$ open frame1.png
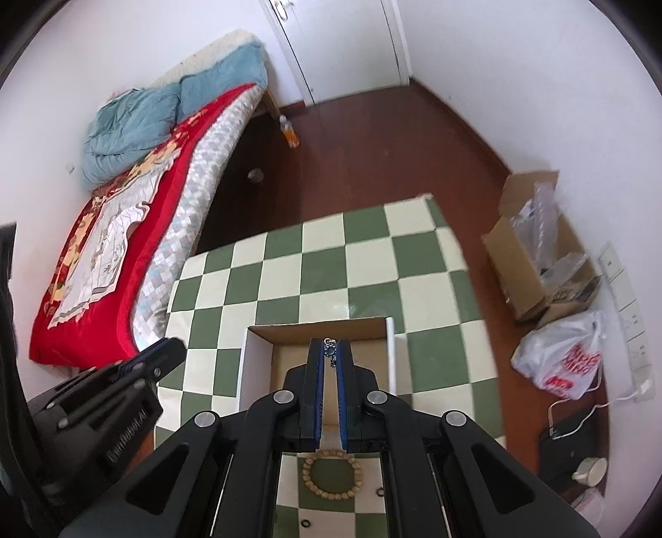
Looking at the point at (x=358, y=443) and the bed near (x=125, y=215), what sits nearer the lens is the point at (x=358, y=443).
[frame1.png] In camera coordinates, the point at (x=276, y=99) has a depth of 69.7 inches.
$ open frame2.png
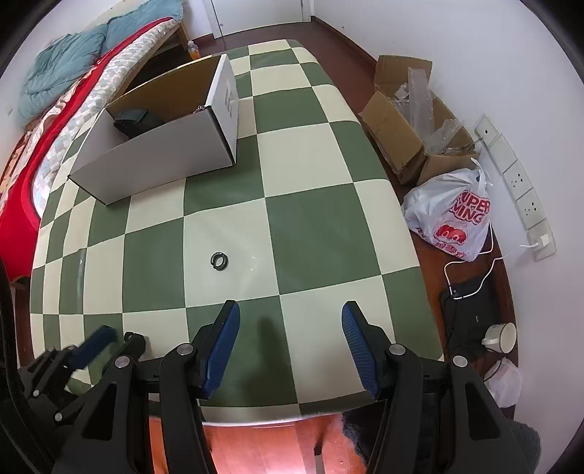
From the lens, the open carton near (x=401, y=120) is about 20.5 inches away.
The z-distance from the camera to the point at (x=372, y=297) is 5.9 inches.
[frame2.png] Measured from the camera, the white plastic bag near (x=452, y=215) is 18.3 inches away.
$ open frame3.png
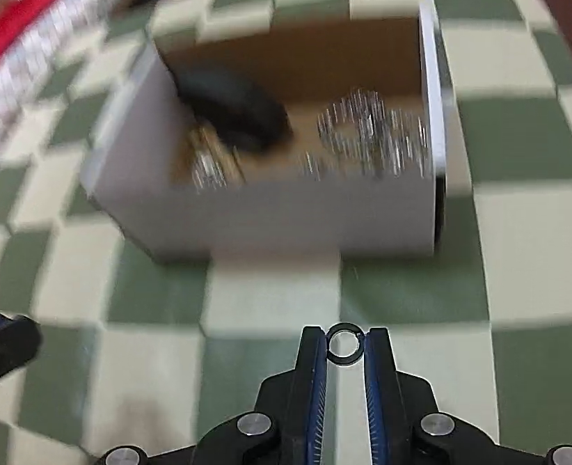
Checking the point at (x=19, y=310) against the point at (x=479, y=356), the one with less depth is the point at (x=479, y=356).
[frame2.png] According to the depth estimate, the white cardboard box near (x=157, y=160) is 6.5 inches from the camera.
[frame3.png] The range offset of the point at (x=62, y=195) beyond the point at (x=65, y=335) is 2.7 inches.
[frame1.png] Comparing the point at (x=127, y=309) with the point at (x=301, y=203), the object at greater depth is the point at (x=301, y=203).
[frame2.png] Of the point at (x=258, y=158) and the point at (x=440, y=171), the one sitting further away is the point at (x=440, y=171).
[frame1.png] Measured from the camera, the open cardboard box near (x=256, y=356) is 12.5 inches away.
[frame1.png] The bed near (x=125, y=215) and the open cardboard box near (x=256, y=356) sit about 32.7 inches from each other.
